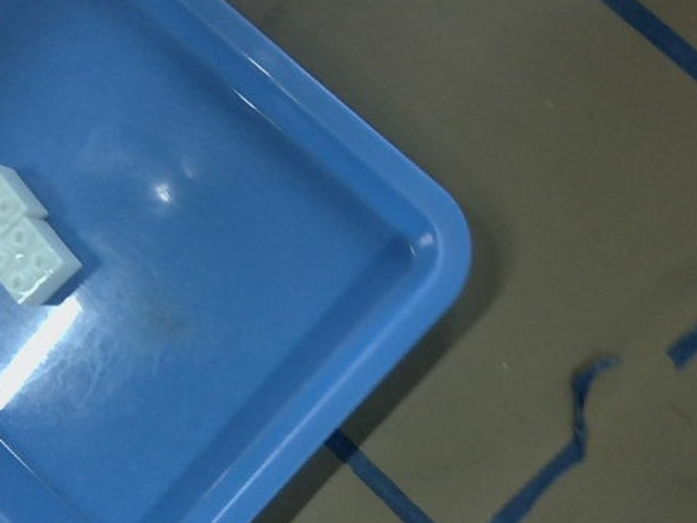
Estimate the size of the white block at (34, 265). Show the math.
Actual size ~ 3.7 cm
Edges: (4, 235), (59, 289)
Size in pixels = sqrt((59 - 4)**2 + (289 - 235)**2) = 77 px
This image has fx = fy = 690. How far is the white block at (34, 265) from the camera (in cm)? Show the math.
Distance = focal length * actual size / size in pixels = 690 * 3.7 / 77 = 33.2 cm
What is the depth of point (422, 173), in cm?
29.7
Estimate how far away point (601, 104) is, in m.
0.31
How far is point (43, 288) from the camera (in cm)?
34.5
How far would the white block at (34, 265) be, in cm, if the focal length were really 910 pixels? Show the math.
Distance = focal length * actual size / size in pixels = 910 * 3.7 / 77 = 43.7 cm
